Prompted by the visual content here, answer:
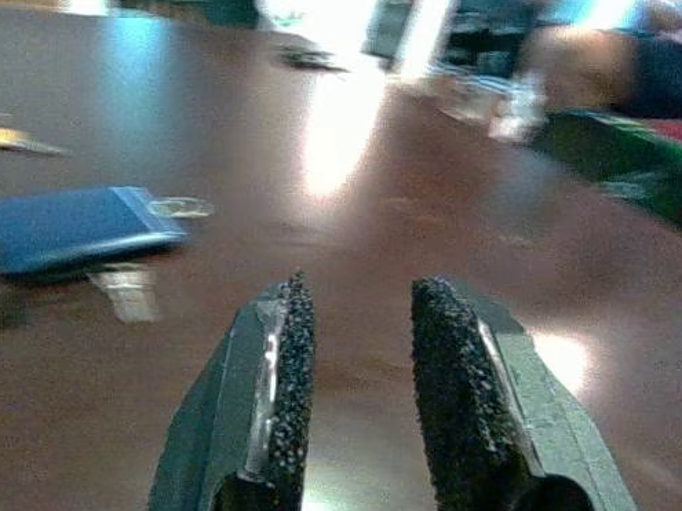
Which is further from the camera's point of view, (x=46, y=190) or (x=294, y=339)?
(x=46, y=190)

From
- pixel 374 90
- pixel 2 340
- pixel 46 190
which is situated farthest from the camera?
pixel 374 90

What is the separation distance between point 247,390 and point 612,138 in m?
1.047

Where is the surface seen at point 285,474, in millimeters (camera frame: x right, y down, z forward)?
(-7, 28, 71)

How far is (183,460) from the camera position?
70 millimetres

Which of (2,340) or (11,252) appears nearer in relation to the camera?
(2,340)

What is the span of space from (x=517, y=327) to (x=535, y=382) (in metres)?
0.012

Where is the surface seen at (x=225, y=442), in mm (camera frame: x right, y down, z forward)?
(-15, 23, 70)

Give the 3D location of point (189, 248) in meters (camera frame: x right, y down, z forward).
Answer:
(-0.099, -0.005, 0.358)

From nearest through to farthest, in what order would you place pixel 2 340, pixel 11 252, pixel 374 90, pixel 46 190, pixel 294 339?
pixel 294 339 < pixel 2 340 < pixel 11 252 < pixel 46 190 < pixel 374 90

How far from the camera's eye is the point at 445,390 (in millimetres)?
91

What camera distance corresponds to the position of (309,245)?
16.07 inches

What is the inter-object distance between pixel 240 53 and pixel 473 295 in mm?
917

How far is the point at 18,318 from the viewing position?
0.264 metres

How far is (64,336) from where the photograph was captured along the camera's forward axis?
262 millimetres

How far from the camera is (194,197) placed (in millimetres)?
422

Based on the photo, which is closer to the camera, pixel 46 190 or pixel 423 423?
pixel 423 423

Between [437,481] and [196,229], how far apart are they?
316mm

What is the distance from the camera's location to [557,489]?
0.069 meters

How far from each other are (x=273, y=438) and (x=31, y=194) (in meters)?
0.353

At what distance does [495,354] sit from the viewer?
8.3 cm

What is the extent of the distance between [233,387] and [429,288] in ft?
0.145

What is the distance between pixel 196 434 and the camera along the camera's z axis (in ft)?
0.239
